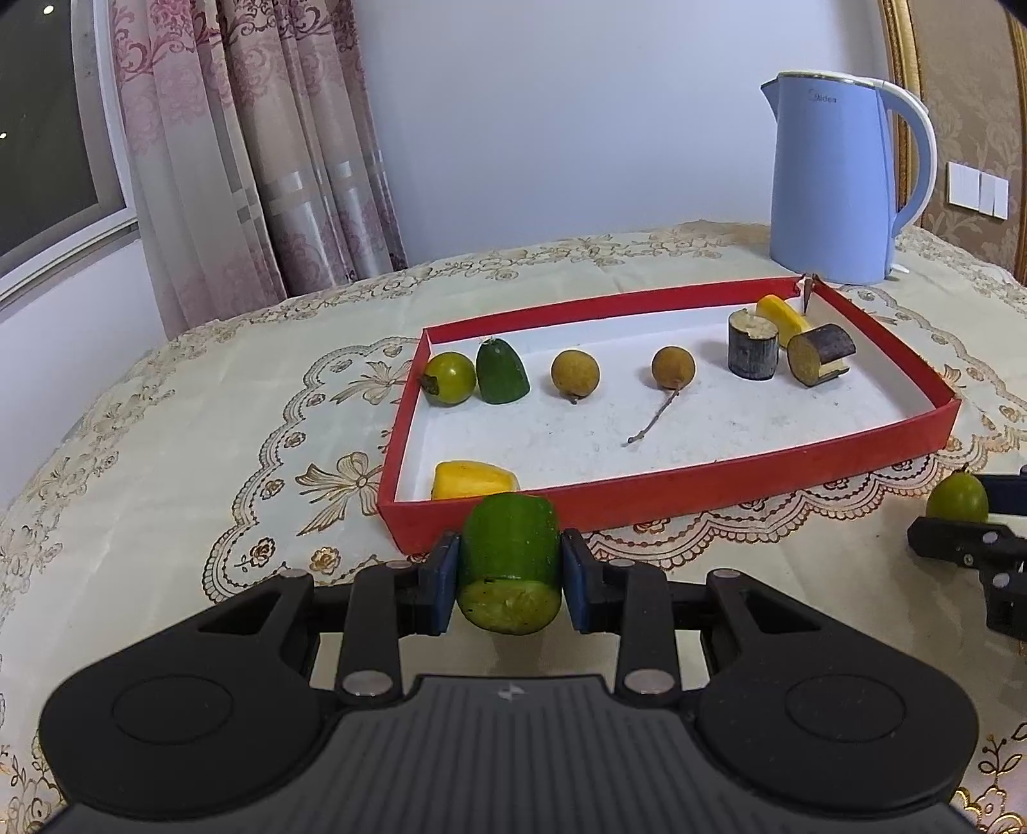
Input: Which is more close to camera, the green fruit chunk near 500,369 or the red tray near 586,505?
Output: the red tray
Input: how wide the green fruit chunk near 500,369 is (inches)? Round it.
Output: 1 in
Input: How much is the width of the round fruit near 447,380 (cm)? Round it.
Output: 4 cm
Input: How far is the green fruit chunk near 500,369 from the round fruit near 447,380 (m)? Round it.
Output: 0.04 m
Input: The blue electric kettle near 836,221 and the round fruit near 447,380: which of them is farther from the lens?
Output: the blue electric kettle
